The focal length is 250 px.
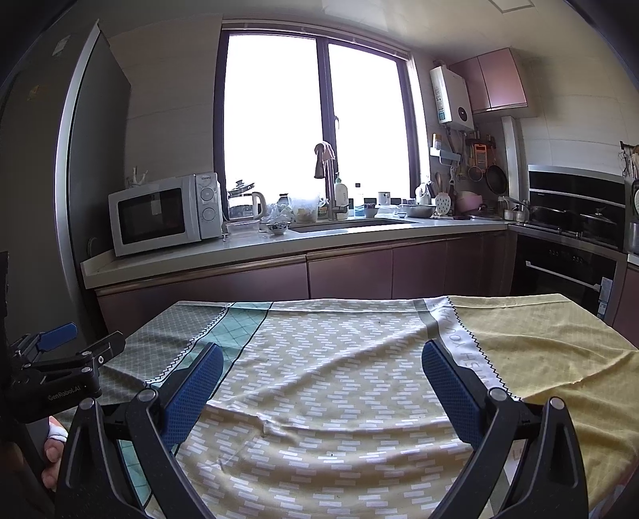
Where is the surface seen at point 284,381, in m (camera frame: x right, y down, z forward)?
(-0.042, 0.123, 0.268)

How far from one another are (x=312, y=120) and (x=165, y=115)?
883 mm

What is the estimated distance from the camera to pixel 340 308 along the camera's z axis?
1.467 ft

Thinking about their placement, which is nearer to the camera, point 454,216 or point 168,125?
point 168,125

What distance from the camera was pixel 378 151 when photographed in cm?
156.3

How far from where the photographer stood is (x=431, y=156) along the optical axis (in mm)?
1542

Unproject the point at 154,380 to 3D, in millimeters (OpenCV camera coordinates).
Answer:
(-222, 138, 251)

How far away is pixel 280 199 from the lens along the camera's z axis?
4.167 ft

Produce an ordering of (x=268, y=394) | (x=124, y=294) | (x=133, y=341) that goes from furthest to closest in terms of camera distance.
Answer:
(x=124, y=294) > (x=133, y=341) > (x=268, y=394)

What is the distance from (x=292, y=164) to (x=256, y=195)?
0.407 m

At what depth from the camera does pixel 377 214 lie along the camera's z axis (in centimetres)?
143.7

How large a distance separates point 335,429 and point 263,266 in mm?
585

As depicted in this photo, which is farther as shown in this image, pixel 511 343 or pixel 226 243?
pixel 226 243

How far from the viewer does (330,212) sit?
1296 mm

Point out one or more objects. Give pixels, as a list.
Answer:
- plain yellow cloth (551, 339)

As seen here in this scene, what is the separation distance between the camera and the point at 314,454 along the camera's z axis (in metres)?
0.173

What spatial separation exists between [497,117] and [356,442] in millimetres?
2406

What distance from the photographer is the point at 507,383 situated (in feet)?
0.695
